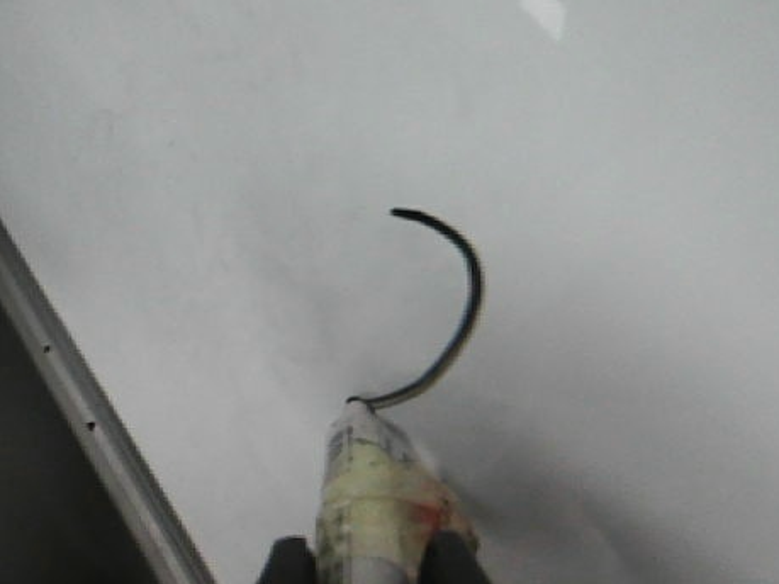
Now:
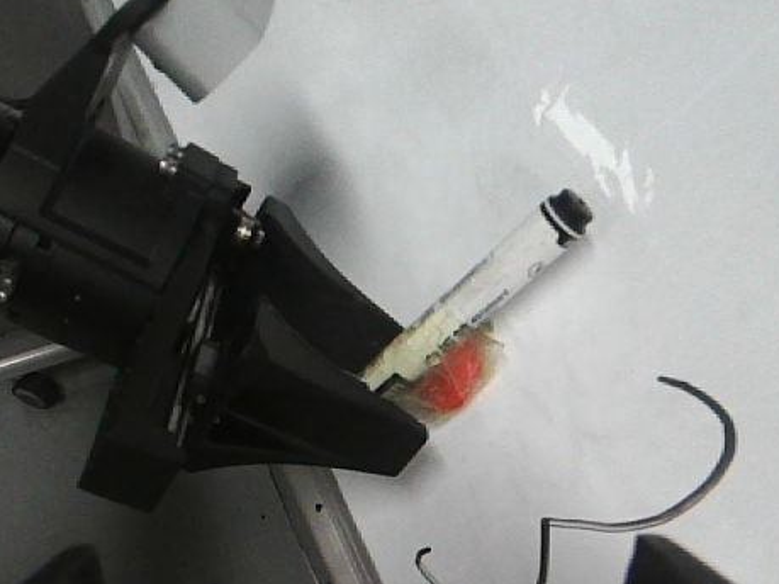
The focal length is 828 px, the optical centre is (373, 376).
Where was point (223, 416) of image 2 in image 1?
moved
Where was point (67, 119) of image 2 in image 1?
moved
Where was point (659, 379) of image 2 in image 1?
[395, 216]
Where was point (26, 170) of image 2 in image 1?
moved
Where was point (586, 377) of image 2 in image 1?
[321, 227]
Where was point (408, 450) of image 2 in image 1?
moved
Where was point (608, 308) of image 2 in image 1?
[331, 133]
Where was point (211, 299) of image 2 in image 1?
moved
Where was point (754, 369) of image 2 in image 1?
[492, 184]
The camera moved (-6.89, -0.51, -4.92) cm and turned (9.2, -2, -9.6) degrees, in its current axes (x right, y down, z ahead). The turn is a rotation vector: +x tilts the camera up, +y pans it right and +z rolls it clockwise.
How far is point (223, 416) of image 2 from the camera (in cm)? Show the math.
Match in image 1: it moved, so can't triangulate
Depth ~ 22.3 cm
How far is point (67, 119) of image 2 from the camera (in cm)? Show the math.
Match in image 1: it moved, so can't triangulate
Depth ~ 21.2 cm
